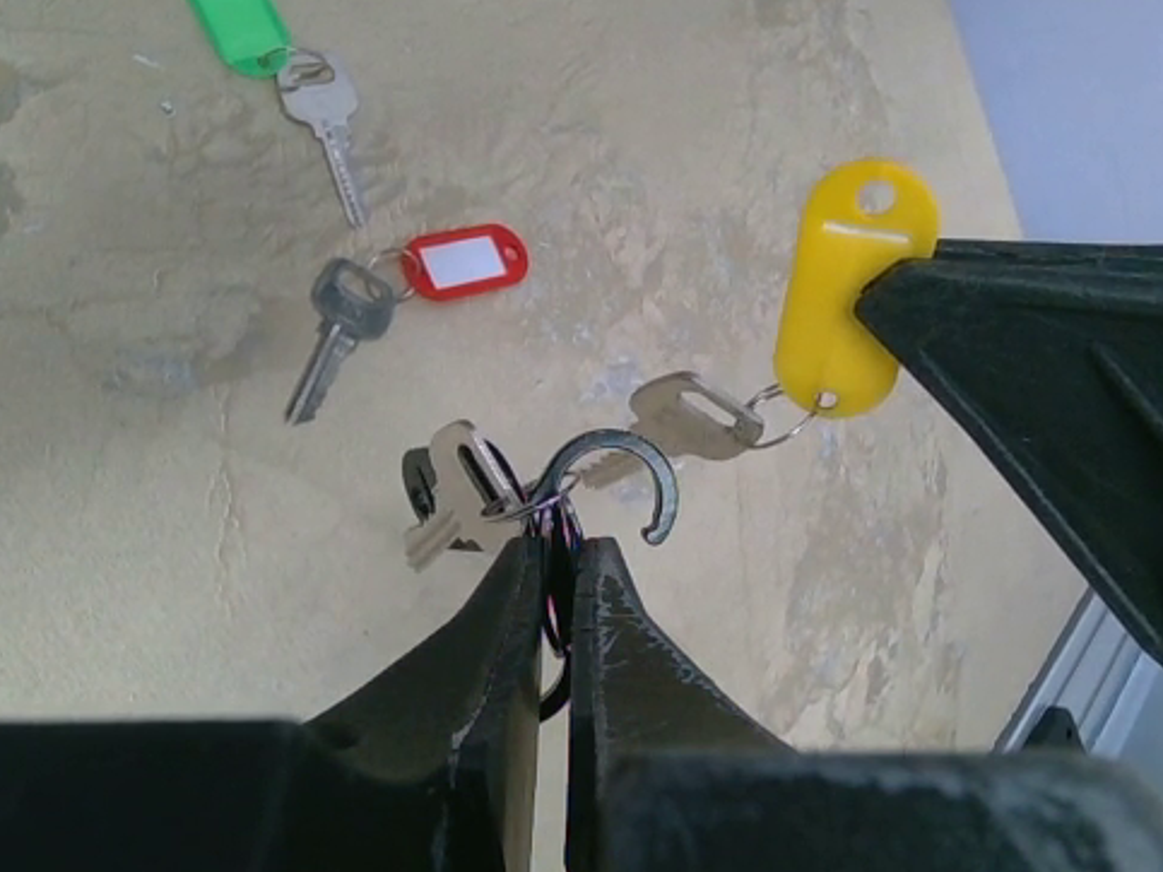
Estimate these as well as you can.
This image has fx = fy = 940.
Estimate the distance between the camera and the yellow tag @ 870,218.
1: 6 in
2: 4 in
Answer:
1
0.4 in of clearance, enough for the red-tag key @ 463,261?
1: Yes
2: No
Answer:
2
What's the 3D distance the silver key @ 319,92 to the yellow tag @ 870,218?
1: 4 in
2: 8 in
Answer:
2
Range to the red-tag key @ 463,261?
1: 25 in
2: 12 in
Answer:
2
